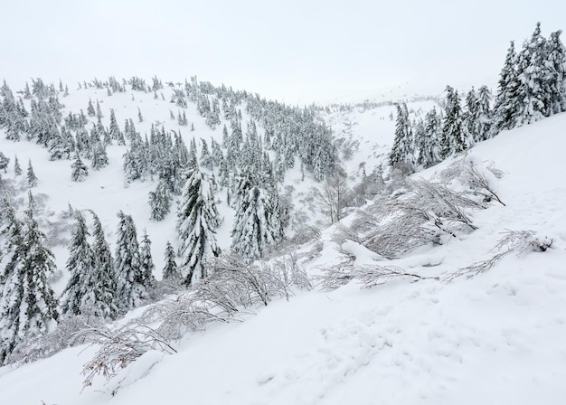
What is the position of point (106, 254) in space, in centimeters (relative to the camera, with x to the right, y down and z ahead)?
(-1519, 447, 2159)

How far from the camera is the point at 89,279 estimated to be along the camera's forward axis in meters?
18.4

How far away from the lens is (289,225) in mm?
55688

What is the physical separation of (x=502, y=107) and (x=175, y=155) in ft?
202

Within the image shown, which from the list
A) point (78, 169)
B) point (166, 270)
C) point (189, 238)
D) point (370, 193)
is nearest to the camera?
point (189, 238)

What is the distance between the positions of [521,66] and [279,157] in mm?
56792

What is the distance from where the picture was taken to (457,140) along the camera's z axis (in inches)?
1224

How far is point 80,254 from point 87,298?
3.25 metres

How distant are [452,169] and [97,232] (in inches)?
973

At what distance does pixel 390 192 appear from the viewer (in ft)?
87.1

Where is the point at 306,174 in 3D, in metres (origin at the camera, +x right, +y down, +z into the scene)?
(7.31, -8.69, 76.69)

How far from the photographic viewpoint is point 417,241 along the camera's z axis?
19.1ft

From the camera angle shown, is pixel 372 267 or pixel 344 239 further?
pixel 344 239

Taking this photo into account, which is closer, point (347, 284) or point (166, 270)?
point (347, 284)

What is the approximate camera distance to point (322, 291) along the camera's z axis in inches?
214

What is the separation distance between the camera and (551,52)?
22.3 metres

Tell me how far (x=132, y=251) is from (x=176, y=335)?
74.5 ft

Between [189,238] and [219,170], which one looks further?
[219,170]

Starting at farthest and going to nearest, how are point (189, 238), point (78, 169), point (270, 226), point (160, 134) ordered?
point (160, 134)
point (78, 169)
point (270, 226)
point (189, 238)

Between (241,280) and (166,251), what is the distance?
27.6 metres

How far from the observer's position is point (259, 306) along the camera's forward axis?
5848 mm

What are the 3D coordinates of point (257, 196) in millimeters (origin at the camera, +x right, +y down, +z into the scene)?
(-2353, -537, 22953)

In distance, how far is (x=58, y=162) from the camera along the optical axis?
5975 cm
